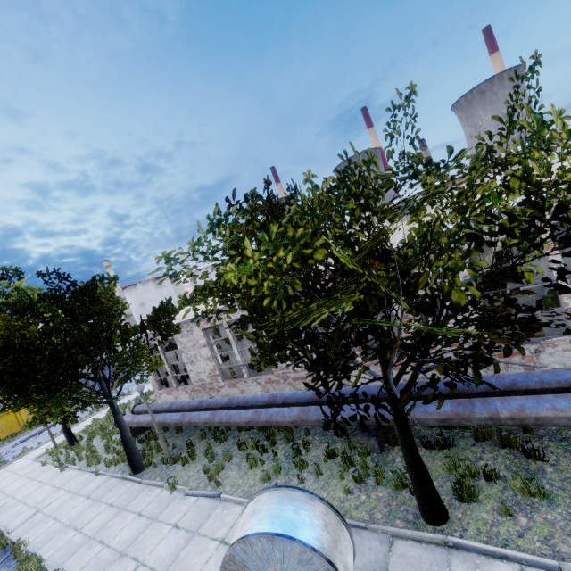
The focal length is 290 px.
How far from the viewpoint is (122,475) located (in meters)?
11.7

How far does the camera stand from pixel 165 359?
17906 mm

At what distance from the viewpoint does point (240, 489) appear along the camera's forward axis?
8.50m

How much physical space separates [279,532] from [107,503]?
32.3ft

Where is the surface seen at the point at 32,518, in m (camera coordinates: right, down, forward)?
(-10.02, 9.24, 11.30)

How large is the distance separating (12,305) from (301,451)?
1851cm

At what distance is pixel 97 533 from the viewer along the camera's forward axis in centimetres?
898

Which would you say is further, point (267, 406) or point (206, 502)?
point (267, 406)

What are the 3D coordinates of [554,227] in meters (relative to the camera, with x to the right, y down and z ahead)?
(2.47, -0.53, 2.62)

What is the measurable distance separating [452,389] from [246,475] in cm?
810

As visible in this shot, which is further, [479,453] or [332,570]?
[479,453]

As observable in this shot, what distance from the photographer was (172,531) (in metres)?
7.88

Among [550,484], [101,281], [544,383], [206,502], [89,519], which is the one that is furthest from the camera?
[101,281]

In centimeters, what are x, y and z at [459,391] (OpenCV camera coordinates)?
(449, 272, 735)

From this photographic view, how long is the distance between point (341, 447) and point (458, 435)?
10.5 feet

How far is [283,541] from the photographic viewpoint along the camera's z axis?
4125 millimetres

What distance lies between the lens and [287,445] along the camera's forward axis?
9.74 metres

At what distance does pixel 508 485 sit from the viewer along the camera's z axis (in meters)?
5.57

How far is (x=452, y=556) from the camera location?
490 cm

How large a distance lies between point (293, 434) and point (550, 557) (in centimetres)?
707

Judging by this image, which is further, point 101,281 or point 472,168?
point 101,281

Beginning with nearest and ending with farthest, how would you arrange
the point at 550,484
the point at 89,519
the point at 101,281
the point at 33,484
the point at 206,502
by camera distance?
1. the point at 550,484
2. the point at 206,502
3. the point at 89,519
4. the point at 101,281
5. the point at 33,484

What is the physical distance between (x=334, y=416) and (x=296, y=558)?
91.3 inches
